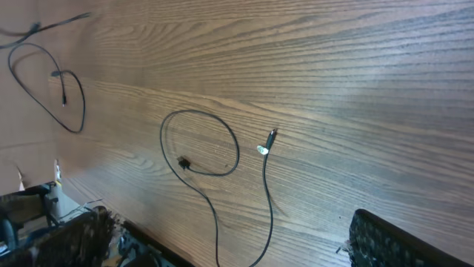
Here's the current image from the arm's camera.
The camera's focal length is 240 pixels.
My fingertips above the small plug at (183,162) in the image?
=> no
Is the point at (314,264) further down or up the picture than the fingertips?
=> down
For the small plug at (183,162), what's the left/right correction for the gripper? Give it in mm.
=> 104mm to the left
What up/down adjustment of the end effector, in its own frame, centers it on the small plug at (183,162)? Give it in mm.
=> 181mm down
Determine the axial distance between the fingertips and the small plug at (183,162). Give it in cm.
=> about 33.5cm
